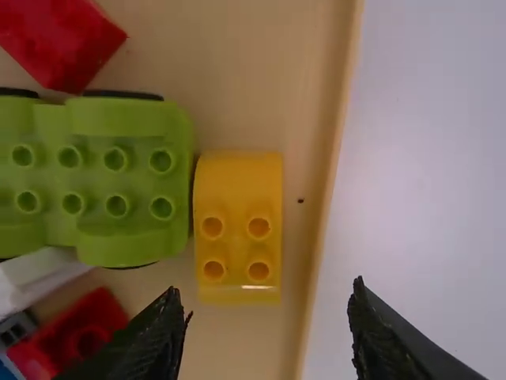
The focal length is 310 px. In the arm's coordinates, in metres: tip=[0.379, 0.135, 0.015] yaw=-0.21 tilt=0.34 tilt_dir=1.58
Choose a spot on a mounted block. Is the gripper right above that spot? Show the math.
Mounted block: pixel (96, 168)
Where the gripper would land: (265, 281)
Error right in the image ≈ -0.057 m
Error up in the image ≈ 0.042 m
Image right, in the arm's axes = (cos(yaw), sin(yaw)) = (cos(-0.21), sin(-0.21)) = (0.978, -0.208)
Image up, in the arm's axes = (-sin(yaw), cos(yaw)) = (0.208, 0.978)
Move = error right × image right + error up × image up = -0.057 × (0.978, -0.208) + 0.042 × (0.208, 0.978) = (-0.047, 0.053) m
Goal = tip + move = (0.379, 0.135) + (-0.047, 0.053) = (0.332, 0.188) m
Distance to move = √((-0.047)² + 0.053²) = 0.071 m
Lined up (within 0.02 m)? 0.071 ≥ 0.02, so no
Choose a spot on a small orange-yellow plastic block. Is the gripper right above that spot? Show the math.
Small orange-yellow plastic block: pixel (238, 190)
Where the gripper would land: (265, 281)
Error right in the image ≈ -0.009 m
Error up in the image ≈ 0.034 m
Image right, in the arm's axes = (cos(yaw), sin(yaw)) = (cos(-0.21), sin(-0.21)) = (0.978, -0.208)
Image up, in the arm's axes = (-sin(yaw), cos(yaw)) = (0.208, 0.978)
Move = error right × image right + error up × image up = -0.009 × (0.978, -0.208) + 0.034 × (0.208, 0.978) = (-0.002, 0.035) m
Goal = tip + move = (0.379, 0.135) + (-0.002, 0.035) = (0.377, 0.170) m
Distance to move = √((-0.002)² + 0.035²) = 0.035 m
Lined up (within 0.02 m)? 0.035 ≥ 0.02, so no
